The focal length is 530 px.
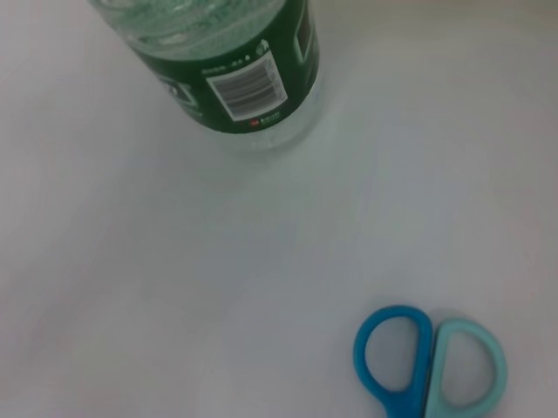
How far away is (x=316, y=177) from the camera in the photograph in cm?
21.7

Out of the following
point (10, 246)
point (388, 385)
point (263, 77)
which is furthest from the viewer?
point (10, 246)

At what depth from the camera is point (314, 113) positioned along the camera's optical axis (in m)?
0.21

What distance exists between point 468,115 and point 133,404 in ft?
0.57

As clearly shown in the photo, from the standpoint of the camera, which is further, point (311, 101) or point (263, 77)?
point (311, 101)

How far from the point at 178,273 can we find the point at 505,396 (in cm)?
13.0

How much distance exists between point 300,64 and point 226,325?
0.339 feet

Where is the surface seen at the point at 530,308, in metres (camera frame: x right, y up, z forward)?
(0.088, -0.035, 0.191)

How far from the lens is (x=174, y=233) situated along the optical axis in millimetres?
221

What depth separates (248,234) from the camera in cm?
21.6

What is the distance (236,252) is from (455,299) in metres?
0.09

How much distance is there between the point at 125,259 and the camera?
0.22 meters

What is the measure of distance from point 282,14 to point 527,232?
0.12 metres

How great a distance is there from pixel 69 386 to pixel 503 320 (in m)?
0.17

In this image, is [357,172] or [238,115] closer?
[238,115]

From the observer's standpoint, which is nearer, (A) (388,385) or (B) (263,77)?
(B) (263,77)

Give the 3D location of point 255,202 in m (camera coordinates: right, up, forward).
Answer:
(-0.012, 0.003, 0.219)

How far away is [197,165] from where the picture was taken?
0.23 m

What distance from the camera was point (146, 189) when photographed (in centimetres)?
22.9

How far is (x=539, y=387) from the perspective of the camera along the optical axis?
0.605 ft

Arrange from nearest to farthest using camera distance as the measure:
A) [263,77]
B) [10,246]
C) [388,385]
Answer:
[263,77]
[388,385]
[10,246]

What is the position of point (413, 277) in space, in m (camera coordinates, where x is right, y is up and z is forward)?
(0.049, -0.026, 0.201)

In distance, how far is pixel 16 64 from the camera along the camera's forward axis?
0.26 metres
